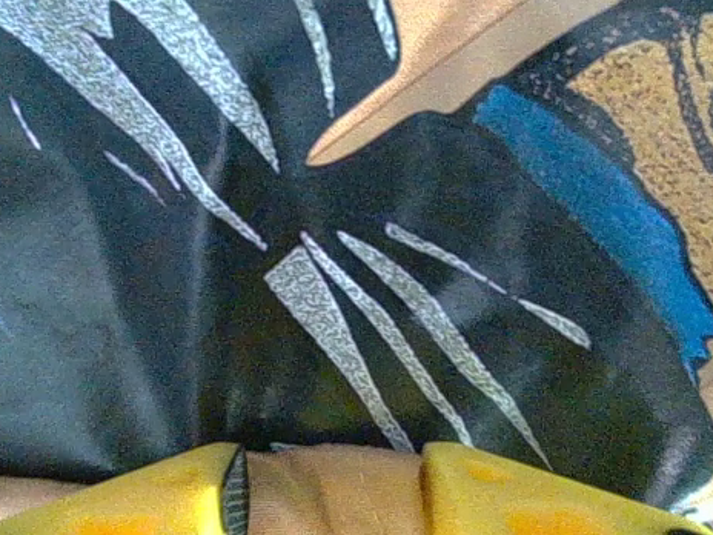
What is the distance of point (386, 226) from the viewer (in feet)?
0.277

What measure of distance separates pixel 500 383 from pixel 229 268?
4.3cm

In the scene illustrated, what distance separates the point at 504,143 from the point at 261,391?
51mm

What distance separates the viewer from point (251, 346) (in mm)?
91

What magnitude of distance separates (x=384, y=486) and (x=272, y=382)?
0.023m

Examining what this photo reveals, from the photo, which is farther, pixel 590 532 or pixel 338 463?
pixel 338 463

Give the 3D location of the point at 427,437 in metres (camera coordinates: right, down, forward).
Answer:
(0.011, 0.026, 0.093)

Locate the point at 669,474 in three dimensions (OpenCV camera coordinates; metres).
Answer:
(0.045, 0.030, 0.090)

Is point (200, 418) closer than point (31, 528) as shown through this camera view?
No

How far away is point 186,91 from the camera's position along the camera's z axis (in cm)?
8.1

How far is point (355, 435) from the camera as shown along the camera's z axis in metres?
0.095

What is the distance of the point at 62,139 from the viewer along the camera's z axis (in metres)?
0.087

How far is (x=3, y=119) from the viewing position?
0.088 m

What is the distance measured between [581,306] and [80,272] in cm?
7.6

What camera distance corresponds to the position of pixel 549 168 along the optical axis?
0.080 metres

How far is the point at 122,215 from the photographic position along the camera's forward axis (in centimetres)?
8.8

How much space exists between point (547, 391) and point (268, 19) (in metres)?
0.064

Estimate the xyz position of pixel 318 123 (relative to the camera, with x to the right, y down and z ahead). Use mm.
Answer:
(-5, -19, 81)

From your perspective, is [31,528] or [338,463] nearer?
[31,528]

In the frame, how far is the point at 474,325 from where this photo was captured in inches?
3.43

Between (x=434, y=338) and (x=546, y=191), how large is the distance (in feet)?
0.085
